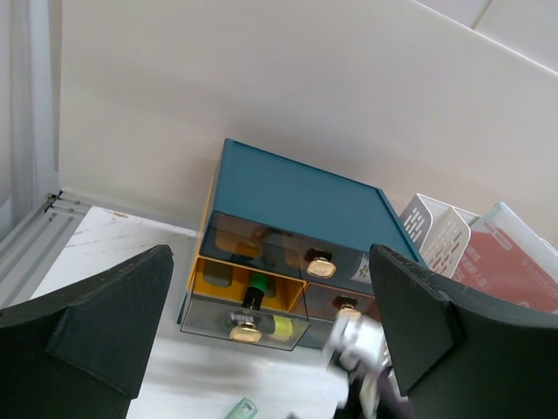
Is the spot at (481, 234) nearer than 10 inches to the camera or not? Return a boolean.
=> false
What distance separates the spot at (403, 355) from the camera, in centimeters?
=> 10.7
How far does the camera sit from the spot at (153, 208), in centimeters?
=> 74.1
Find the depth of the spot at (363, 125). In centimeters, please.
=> 66.7
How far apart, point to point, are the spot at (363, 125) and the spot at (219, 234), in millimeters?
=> 387
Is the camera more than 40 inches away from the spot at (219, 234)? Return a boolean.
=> false
